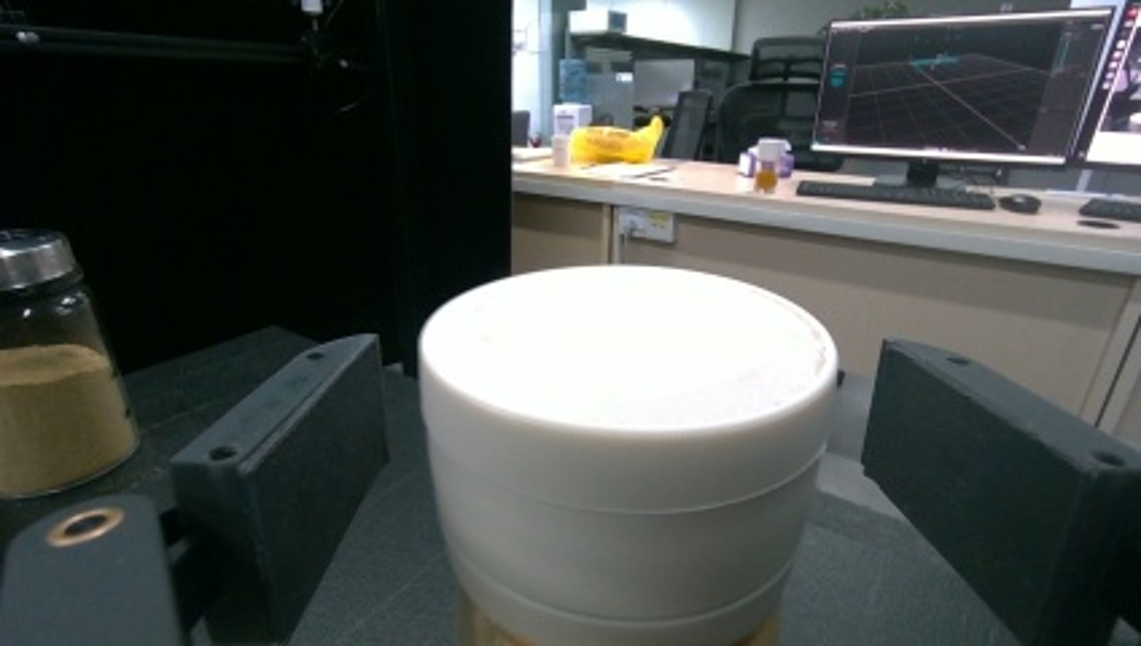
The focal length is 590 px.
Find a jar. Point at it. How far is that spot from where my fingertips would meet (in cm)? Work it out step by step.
Where the fingertips would meet: at (616, 357), depth ≈ 11.2 cm
Jar: at (68, 434), depth ≈ 24.4 cm
Ahead = object depth - fingertip depth = 24.4 - 11.2 = 13.2 cm
Right of the fingertips ≈ -21.9 cm
Down from the fingertips ≈ 4.0 cm
Total distance = √(ahead² + right² + down²) = √(13.2² + (-21.9)² + 4.0²) = 25.9 cm
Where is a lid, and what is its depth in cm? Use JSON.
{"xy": [36, 259], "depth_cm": 22.6}
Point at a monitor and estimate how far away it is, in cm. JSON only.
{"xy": [962, 87], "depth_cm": 146.8}
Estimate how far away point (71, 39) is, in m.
0.95
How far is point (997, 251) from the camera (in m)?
1.18
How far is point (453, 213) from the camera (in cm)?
159.0
